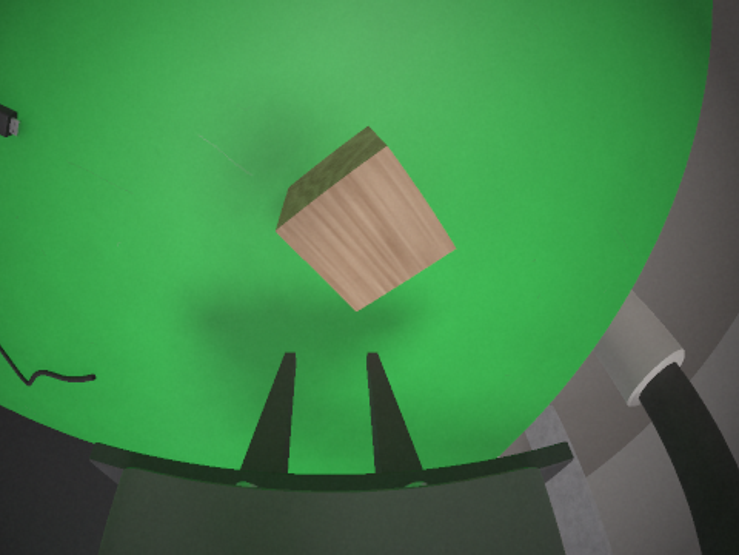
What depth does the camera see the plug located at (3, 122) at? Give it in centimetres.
The depth is 6.7 centimetres.
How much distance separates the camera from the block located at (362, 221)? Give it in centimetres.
It's roughly 9.2 centimetres from the lens.
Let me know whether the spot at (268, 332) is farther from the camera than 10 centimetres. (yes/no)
Yes.
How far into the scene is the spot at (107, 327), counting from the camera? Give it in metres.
About 0.150 metres from the camera.
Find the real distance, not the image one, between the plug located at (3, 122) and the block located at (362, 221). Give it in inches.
It's about 6.9 inches.
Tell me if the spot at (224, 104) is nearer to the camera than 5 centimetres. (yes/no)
No.
